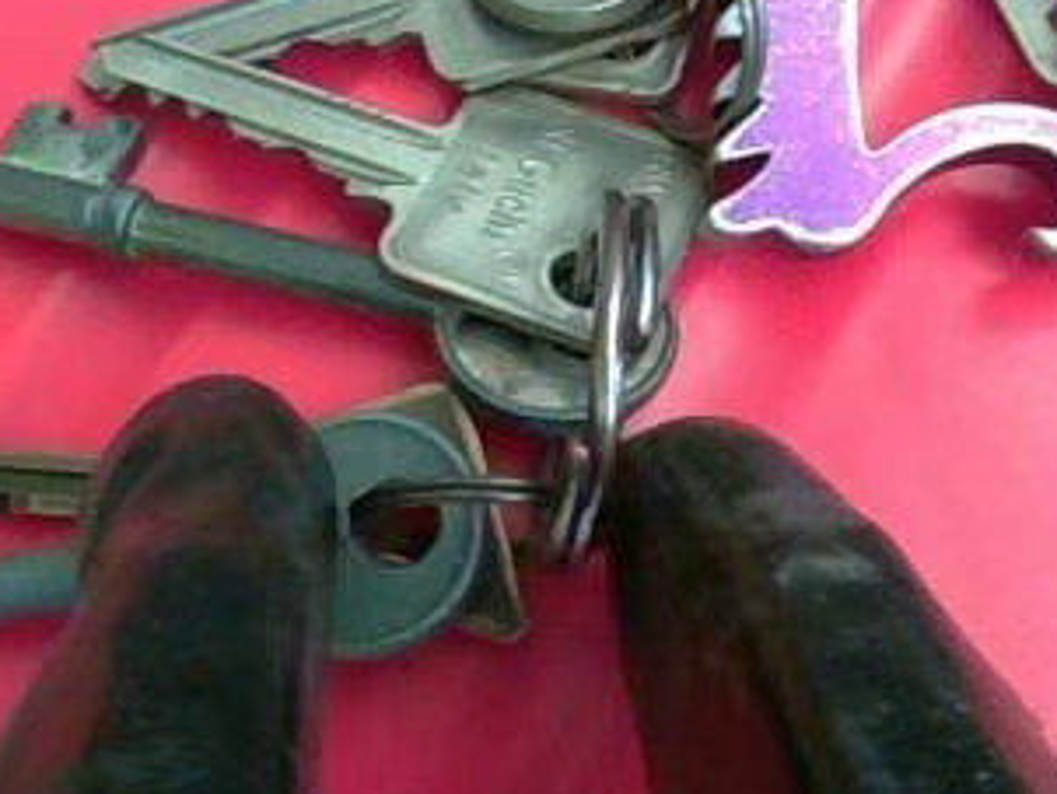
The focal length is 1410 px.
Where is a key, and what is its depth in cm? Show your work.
Position in the image: (491, 194)
Opposite edges: (110, 59), (677, 262)
Span in the image = √((677 - 110)² + (262 - 59)²) = 602 px
True span ≈ 4.9 cm
Depth = focal length × true span / span in the image = 1410 × 4.9 / 602 = 11.5 cm
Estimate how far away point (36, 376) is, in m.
0.115
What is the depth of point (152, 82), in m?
0.113
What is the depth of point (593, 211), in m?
0.115
